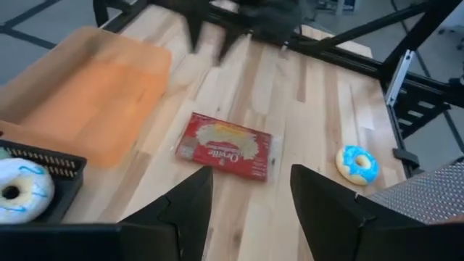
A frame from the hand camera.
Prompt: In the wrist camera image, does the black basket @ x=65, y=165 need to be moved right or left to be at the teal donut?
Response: Right.

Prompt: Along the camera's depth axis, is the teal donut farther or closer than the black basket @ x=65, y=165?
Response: Farther.

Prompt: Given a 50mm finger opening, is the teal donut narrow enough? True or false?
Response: False.

